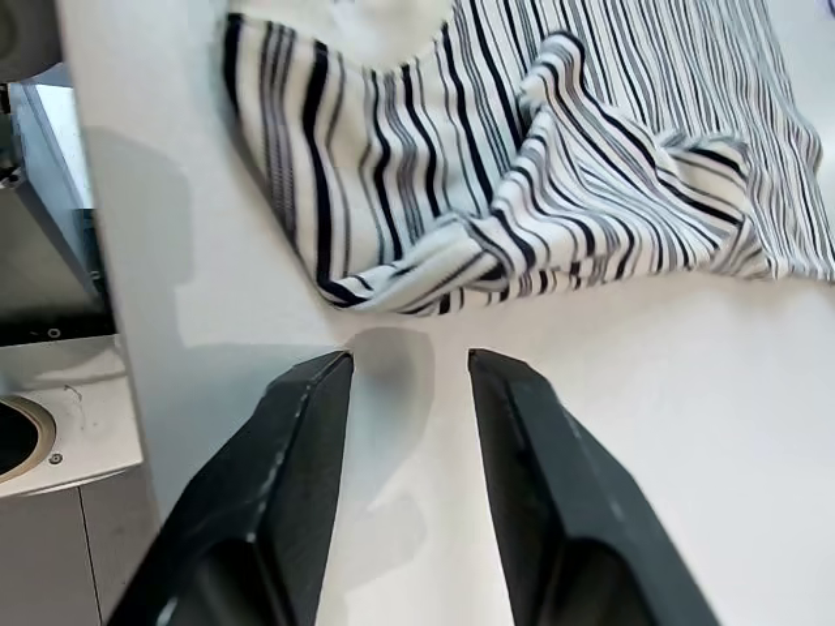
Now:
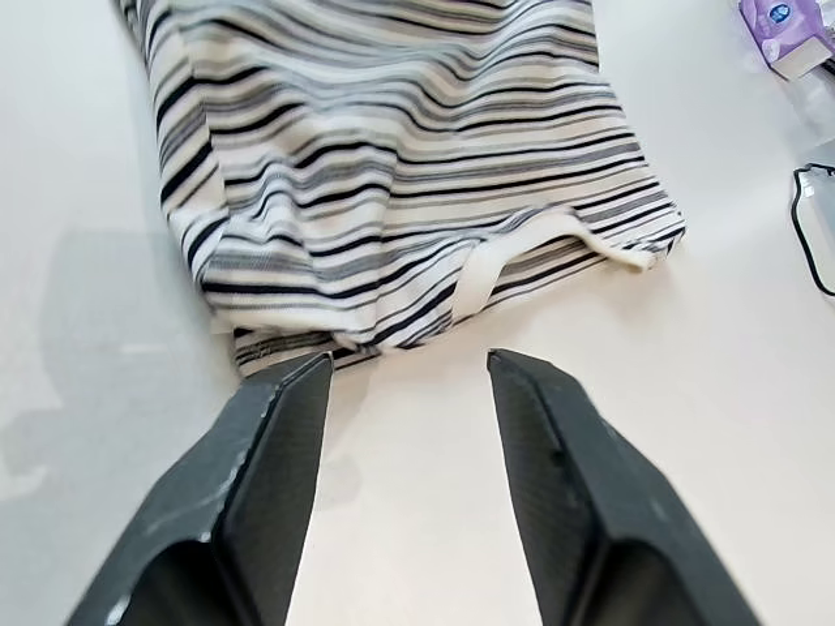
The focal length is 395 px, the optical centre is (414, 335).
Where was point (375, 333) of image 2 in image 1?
moved
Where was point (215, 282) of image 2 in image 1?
moved
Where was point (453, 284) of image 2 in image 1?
moved
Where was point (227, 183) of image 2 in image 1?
moved
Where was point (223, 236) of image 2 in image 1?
moved
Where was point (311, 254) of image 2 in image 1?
moved
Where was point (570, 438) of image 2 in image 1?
on the gripper
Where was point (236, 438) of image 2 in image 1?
on the gripper
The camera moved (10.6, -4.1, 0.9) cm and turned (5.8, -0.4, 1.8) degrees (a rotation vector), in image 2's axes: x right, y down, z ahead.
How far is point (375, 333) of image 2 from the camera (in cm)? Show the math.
Match in image 1: it moved, so can't triangulate
Estimated depth: about 16.3 cm
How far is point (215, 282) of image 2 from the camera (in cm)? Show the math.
Match in image 1: it moved, so can't triangulate
Estimated depth: about 13.8 cm
